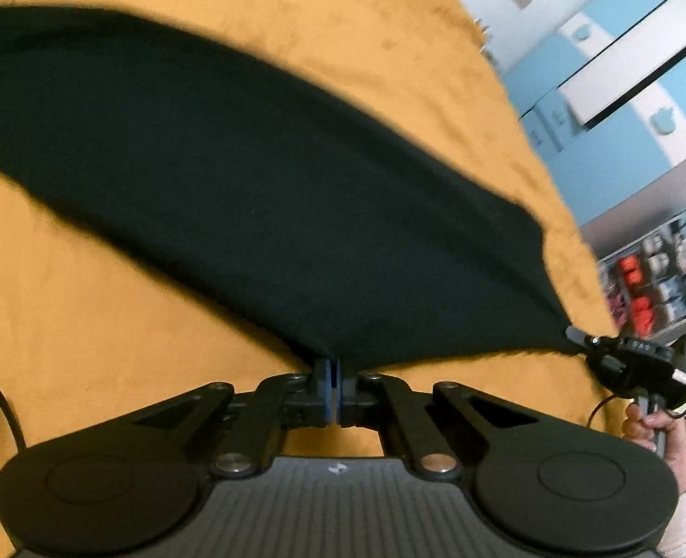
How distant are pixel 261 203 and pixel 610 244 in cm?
188.3

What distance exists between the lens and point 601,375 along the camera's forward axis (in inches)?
12.47

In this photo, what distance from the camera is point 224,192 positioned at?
18.1cm

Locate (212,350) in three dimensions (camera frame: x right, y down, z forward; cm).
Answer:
(-5.8, 3.2, 14.6)

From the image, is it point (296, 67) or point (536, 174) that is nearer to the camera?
point (296, 67)

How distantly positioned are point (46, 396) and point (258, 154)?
0.586ft

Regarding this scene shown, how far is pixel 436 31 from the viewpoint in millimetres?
743

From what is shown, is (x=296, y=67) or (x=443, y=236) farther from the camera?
(x=296, y=67)

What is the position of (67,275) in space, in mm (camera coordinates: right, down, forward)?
(-124, -1, 121)

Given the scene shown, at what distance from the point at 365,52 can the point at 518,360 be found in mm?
419

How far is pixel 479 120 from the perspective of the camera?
50.5cm

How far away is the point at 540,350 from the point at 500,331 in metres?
0.07

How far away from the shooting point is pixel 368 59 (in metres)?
0.40

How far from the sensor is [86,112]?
0.496 ft

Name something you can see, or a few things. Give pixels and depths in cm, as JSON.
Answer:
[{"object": "mustard-yellow wrinkled blanket", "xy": [79, 303], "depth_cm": 11.9}, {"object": "dark green fabric pants", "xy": [251, 209], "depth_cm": 18.5}]

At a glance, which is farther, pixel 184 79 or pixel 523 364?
pixel 523 364

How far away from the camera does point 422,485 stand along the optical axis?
56 mm

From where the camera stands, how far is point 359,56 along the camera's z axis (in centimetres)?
38.7
